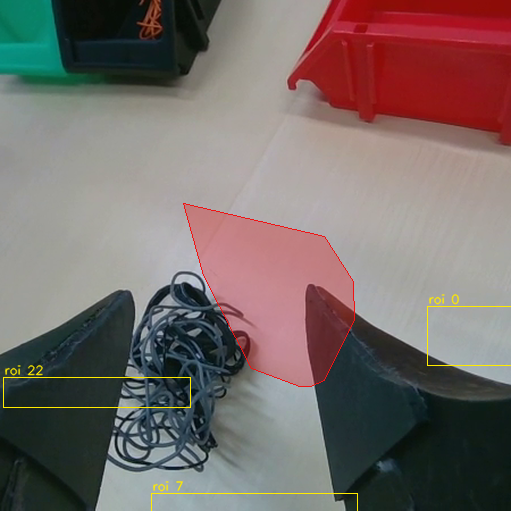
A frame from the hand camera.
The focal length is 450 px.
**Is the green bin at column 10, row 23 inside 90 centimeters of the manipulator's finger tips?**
yes

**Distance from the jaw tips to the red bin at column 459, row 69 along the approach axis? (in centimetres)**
Still 14.9 centimeters.

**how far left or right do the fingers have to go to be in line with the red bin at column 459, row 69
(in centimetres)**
Estimate: 13.0 centimeters to the right.

